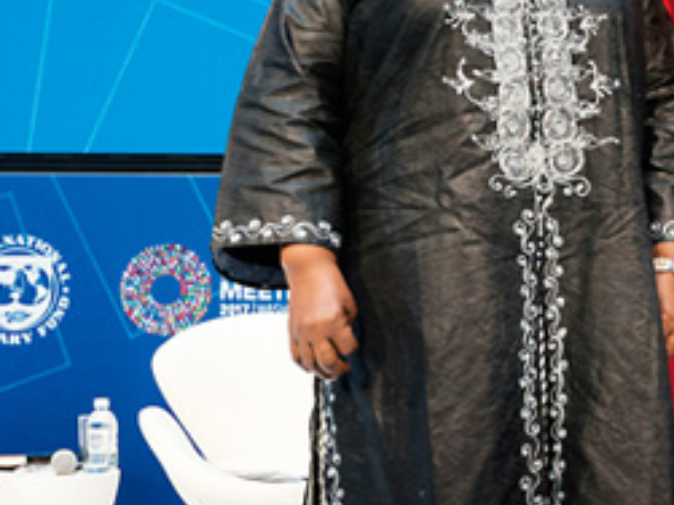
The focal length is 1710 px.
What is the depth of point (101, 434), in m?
3.96
